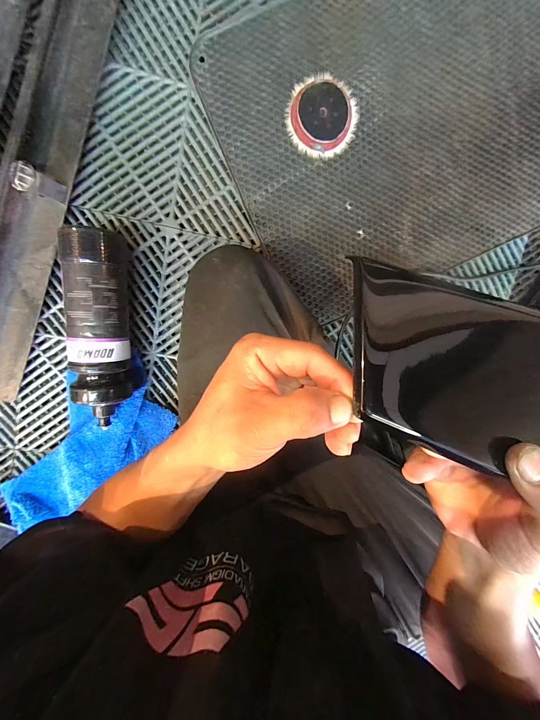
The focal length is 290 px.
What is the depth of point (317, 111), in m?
0.422
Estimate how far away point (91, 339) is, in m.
0.395
